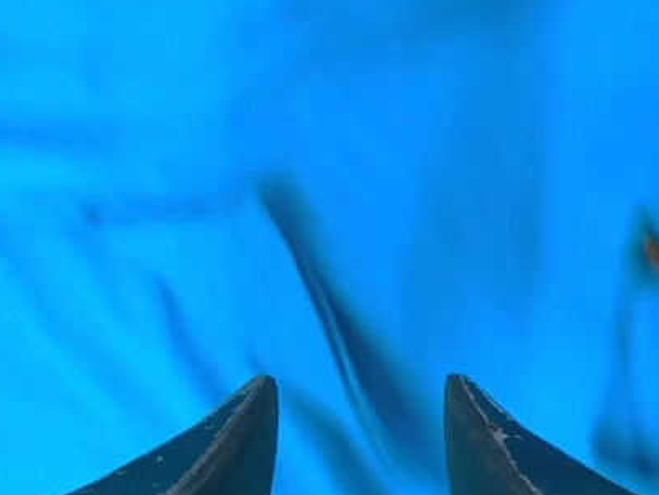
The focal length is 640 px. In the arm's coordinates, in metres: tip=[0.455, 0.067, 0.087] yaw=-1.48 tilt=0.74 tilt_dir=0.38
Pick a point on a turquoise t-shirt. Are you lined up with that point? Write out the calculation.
Turquoise t-shirt: pixel (359, 153)
Where the gripper would land, going straight down: (411, 332)
Gap right in the image ≈ -0.017 m
Gap up in the image ≈ 0.057 m
Image right, in the arm's axes = (cos(yaw), sin(yaw)) = (cos(-1.48), sin(-1.48)) = (0.091, -0.996)
Image up, in the arm's axes = (-sin(yaw), cos(yaw)) = (0.996, 0.091)
Move = gap right × image right + gap up × image up = -0.017 × (0.091, -0.996) + 0.057 × (0.996, 0.091) = (0.055, 0.022) m
Target = tip + move = (0.455, 0.067) + (0.055, 0.022) = (0.510, 0.089) m
Distance to move = √(0.055² + 0.022²) = 0.059 m
Lined up (within 0.02 m)? 0.059 ≥ 0.02, so no
